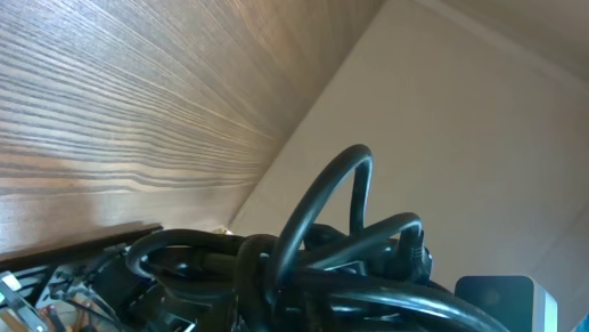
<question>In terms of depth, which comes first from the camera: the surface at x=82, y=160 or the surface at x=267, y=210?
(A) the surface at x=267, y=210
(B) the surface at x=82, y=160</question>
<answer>B</answer>
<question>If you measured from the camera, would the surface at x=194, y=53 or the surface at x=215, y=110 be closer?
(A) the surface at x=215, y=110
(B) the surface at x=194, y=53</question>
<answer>B</answer>
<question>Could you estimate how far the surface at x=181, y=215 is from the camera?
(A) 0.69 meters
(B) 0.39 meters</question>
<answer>A</answer>
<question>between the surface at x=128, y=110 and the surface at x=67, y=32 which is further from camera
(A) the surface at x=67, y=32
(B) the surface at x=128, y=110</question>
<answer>B</answer>
